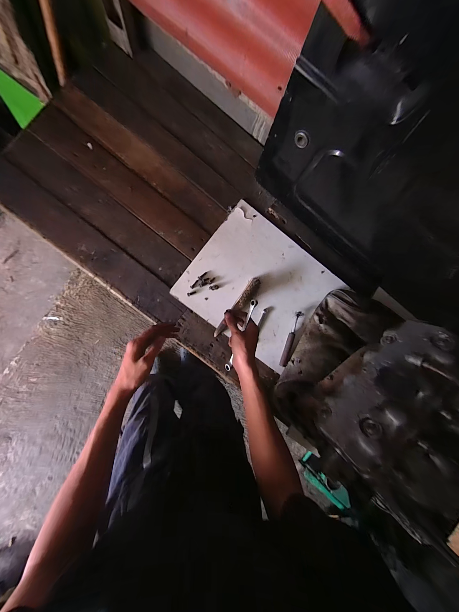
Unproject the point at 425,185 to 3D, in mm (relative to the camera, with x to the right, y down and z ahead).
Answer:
(544, -333, 607)

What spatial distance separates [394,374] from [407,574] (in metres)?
1.398

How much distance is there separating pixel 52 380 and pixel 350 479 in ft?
4.516

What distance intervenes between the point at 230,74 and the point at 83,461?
849 millimetres

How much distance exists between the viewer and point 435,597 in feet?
3.107

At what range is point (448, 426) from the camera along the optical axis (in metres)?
0.394

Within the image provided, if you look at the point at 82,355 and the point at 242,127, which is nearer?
the point at 242,127

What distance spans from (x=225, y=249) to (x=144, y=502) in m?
0.595

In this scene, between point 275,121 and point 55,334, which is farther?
point 55,334

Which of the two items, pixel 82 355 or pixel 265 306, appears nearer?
pixel 265 306

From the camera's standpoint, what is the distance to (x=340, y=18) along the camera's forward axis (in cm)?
28.3

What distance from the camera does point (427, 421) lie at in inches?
15.39

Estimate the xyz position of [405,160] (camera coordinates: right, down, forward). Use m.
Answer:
(0.476, -0.395, 0.592)

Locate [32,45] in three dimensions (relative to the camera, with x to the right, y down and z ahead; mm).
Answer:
(-535, -707, 593)

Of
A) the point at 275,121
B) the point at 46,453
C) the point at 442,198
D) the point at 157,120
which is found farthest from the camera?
the point at 46,453

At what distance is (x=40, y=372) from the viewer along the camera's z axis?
1140 mm

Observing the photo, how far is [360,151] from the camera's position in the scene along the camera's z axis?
2.096ft

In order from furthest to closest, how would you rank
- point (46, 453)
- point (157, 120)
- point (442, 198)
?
point (46, 453) → point (157, 120) → point (442, 198)

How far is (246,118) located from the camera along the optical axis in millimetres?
647

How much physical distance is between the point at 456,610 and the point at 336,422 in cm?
136.6

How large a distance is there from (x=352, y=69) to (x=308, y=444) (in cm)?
78.5

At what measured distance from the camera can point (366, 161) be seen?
0.638 m

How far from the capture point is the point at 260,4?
0.381 m
